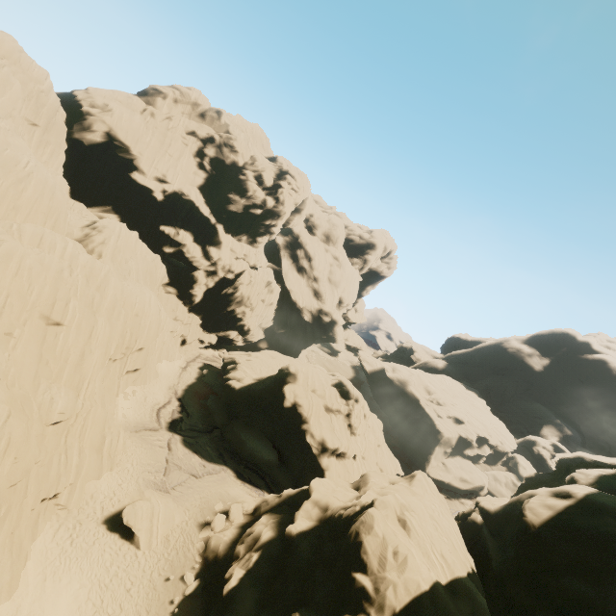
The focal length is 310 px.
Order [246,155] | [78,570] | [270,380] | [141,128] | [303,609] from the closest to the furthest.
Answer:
1. [303,609]
2. [78,570]
3. [270,380]
4. [141,128]
5. [246,155]

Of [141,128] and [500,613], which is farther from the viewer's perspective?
[141,128]

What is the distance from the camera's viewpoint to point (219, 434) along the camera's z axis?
35500 mm

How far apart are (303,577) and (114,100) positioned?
64.4 m

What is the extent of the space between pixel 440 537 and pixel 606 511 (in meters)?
14.1

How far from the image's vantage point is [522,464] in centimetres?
5969

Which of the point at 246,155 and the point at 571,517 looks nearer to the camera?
the point at 571,517

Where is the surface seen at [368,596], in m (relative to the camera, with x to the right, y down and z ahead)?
(3.09, 14.81, 15.83)

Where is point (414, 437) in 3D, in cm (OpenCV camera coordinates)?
(2040, 2482, 5906)

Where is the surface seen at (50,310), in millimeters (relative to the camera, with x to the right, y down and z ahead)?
(-19227, 180, 23000)

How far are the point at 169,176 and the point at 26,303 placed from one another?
120 ft

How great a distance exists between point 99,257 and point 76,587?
3048cm

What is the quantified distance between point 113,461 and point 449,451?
2166 inches

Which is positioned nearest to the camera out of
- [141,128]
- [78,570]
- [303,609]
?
[303,609]

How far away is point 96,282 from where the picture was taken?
28031 millimetres

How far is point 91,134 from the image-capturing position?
43469 mm

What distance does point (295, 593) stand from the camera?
17.2m

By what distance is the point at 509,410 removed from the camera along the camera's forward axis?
7862 cm

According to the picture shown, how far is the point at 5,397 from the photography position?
14688 mm

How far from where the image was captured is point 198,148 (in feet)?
182

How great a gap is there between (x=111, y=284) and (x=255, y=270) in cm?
2945

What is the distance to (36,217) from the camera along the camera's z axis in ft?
96.7
